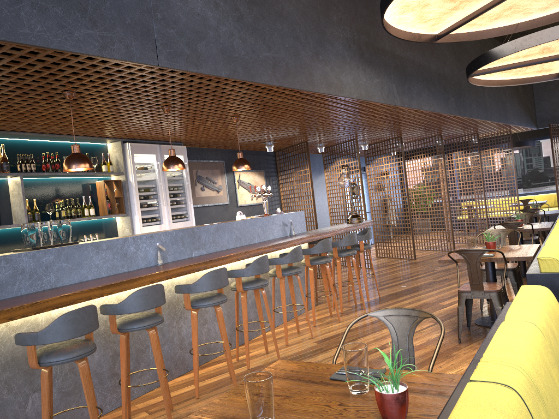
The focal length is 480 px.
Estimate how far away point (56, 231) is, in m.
3.954
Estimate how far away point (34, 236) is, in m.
3.692
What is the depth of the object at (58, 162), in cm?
597.4
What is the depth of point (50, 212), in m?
5.806
